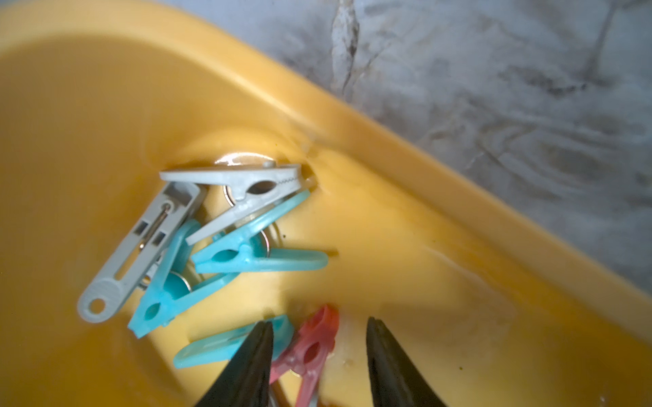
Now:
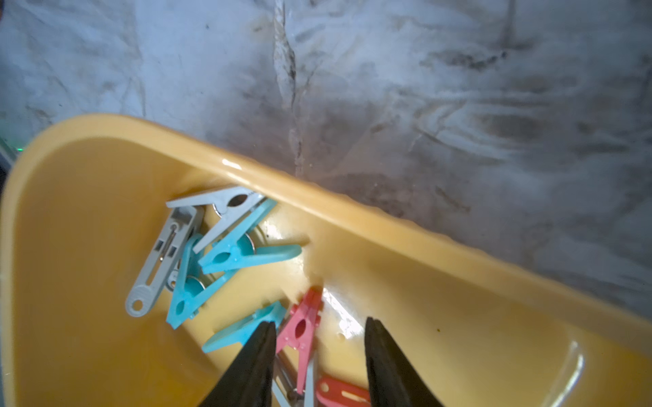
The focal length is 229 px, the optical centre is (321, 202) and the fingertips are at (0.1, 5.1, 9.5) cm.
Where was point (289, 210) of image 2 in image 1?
[318, 210]
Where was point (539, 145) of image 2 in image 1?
[598, 188]
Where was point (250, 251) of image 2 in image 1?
[263, 253]
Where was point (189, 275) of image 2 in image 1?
[173, 271]
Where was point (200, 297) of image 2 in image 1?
[183, 301]
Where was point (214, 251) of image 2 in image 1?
[216, 246]
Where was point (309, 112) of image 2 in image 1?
[364, 99]
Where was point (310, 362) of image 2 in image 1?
[315, 395]
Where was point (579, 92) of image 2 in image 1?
[645, 142]
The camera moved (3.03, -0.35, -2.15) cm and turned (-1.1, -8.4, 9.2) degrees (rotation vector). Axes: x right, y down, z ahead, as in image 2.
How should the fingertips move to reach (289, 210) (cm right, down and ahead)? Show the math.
Same point in image 1: (318, 210)
Lens distortion: small
Corrected for the turn = (318, 210) rotated by (1.1, 8.4, -9.2) degrees = (353, 203)
Disparity in x = 353 − 289 = 64 px
Pixels from centre = 353 − 321 = 32 px
Depth = (focal length × move right − pixels from centre × move ahead) ÷ disparity = (229 × 3.03 − 32 × (-2.15)) ÷ 64 = (693.87 − (-68.8)) ÷ 64 = 762.67 ÷ 64 = 11.9 cm
Right of the camera = (x − centre x) × depth ÷ focal length = (289 − 321) × 11.9 ÷ 229 = -1.7 cm
Down from the camera = (y − centre y) × depth ÷ focal length = (210 − 202) × 11.9 ÷ 229 = 0.4 cm
From the fingertips = (right, down, depth) − fingertips = (-1.7, 0.4, 11.9) − (0.1, 5.1, 9.5) = (-1.8, -4.7, 2.4) cm
Between the fingers? no
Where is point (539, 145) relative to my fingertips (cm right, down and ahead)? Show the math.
Same point in image 1: (598, 188)
Lens distortion: small
Corrected for the turn = (598, 188) rotated by (1.1, 8.4, -9.2) degrees = (692, 122)
Disparity in x = 692 − 539 = 153 px
Pixels from centre = 692 − 321 = 371 px
Depth = (focal length × move right − pixels from centre × move ahead) ÷ disparity = (229 × 3.03 − 371 × (-2.15)) ÷ 153 = (693.87 − (-797.65)) ÷ 153 = 1491.52 ÷ 153 = 9.7 cm
Right of the camera = (x − centre x) × depth ÷ focal length = (539 − 321) × 9.7 ÷ 229 = 9.2 cm
Down from the camera = (y − centre y) × depth ÷ focal length = (145 − 202) × 9.7 ÷ 229 = -2.4 cm
From the fingertips = (right, down, depth) − fingertips = (9.2, -2.4, 9.7) − (0.1, 5.1, 9.5) = (9.1, -7.5, 0.2) cm
Between the fingers? no
